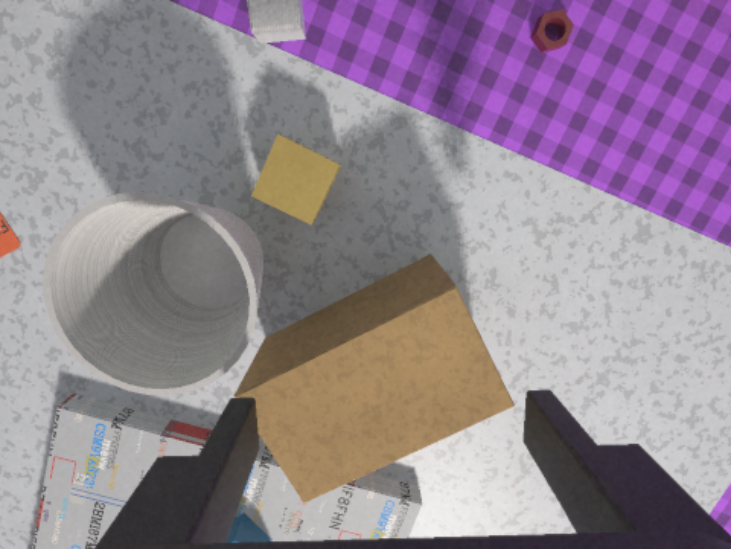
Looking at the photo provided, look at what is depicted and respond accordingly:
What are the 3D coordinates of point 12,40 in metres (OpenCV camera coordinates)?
(-0.175, -0.116, 0.226)

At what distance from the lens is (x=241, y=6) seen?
225 mm

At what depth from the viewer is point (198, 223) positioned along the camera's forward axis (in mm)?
245

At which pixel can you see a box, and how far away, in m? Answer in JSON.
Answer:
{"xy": [372, 380], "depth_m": 0.197}

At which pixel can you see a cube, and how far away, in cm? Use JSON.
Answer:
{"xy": [296, 179], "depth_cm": 21.4}

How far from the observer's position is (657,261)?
258mm

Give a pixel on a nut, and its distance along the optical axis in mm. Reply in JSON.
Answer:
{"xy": [562, 29], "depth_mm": 225}

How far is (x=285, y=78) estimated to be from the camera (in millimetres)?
232

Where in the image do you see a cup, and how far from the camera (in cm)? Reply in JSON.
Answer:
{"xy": [154, 290], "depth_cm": 24.1}

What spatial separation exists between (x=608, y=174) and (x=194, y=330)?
0.235m

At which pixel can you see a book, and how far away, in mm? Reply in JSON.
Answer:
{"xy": [131, 441], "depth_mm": 263}

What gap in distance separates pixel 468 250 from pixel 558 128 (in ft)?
0.258

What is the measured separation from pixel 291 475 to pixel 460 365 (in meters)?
0.092

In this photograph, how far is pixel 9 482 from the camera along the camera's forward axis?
28.6 cm

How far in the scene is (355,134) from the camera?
0.239 meters

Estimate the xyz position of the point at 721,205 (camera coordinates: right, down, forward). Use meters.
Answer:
(0.196, -0.038, 0.251)

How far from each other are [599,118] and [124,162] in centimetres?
25.2

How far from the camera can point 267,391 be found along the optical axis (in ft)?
0.647

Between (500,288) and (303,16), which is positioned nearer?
(303,16)

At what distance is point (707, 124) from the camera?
24.1 cm
